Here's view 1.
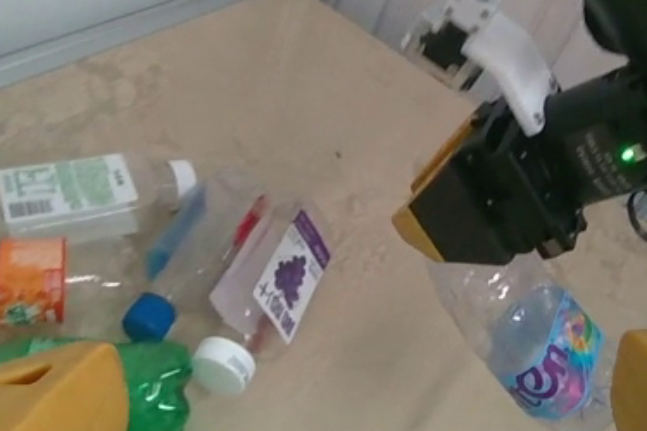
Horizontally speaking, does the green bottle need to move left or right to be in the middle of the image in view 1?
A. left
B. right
B
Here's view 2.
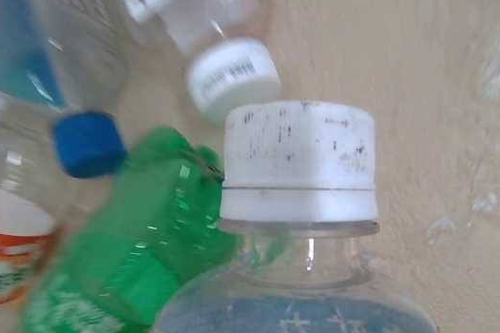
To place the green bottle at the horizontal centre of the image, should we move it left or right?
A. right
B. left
A
